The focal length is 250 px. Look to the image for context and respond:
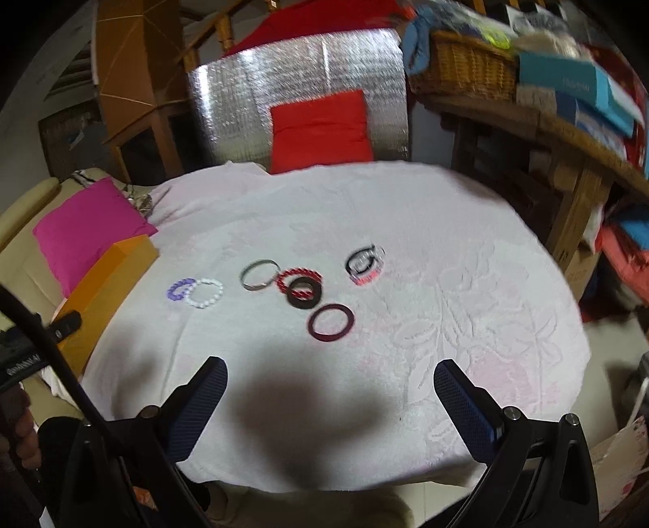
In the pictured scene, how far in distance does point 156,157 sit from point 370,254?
1.159 meters

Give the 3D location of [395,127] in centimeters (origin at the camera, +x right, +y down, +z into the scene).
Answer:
(30.2, -70.8, 92.4)

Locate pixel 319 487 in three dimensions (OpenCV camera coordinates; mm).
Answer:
(-9, 201, 191)

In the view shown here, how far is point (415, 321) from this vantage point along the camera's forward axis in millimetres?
276

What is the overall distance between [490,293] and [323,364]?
0.781 feet

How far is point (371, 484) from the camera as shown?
19.3cm

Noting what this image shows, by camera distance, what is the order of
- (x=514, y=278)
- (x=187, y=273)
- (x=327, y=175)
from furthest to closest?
(x=327, y=175) > (x=187, y=273) > (x=514, y=278)

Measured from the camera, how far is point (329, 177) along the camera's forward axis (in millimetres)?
671

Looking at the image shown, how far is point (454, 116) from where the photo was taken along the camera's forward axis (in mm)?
827

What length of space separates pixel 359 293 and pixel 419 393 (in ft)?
0.473

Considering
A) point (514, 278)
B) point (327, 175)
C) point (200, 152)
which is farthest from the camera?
point (200, 152)

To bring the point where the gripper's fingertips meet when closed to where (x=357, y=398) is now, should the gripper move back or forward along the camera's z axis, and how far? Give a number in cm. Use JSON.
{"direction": "forward", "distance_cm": 9.9}

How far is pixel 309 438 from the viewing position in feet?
0.683

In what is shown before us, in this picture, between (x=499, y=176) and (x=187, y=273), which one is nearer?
(x=187, y=273)

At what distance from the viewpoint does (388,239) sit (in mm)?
399

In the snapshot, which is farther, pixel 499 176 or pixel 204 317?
pixel 499 176

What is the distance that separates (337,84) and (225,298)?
40.08 inches

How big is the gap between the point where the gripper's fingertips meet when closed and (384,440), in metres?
0.143

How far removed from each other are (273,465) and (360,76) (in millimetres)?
1226

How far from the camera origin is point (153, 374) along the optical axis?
0.882 ft

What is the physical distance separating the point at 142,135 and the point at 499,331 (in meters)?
1.420

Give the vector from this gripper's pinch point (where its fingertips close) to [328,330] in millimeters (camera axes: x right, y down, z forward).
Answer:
(0, 14, 152)

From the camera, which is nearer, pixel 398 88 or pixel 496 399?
pixel 496 399

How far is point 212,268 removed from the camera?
41.4 centimetres

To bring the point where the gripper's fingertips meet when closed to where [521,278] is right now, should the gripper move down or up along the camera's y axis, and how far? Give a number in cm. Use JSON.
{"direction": "up", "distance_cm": 4.9}

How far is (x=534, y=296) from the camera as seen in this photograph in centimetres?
27.2

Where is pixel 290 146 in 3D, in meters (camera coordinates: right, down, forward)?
(-0.148, -0.551, 0.873)
